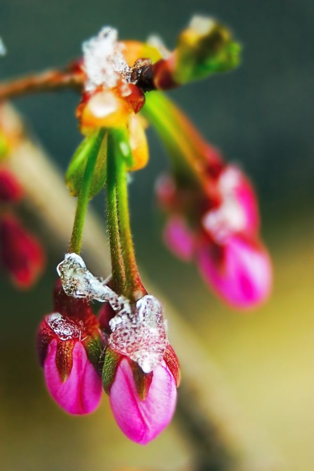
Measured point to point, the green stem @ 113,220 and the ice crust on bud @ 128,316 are 1.1 centimetres apart.
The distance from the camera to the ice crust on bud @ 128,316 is 10.0 centimetres.
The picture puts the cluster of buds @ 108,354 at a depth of 10.1 centimetres.
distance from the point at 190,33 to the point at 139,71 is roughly 0.7 centimetres
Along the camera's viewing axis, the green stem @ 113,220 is 10.0 centimetres out.
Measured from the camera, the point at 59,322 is 10.5 centimetres away.
